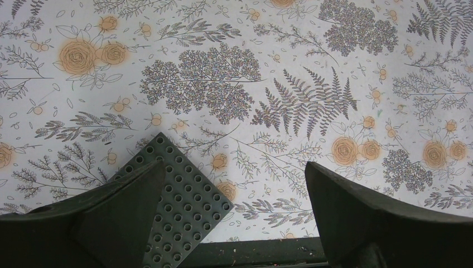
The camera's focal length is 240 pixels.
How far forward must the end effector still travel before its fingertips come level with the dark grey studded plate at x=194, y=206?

4 cm.

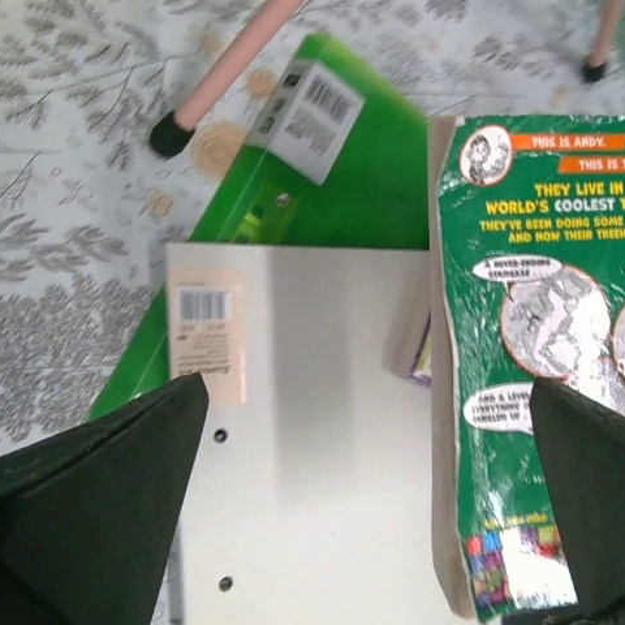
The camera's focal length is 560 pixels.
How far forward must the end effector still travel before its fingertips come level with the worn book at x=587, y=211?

9 cm.

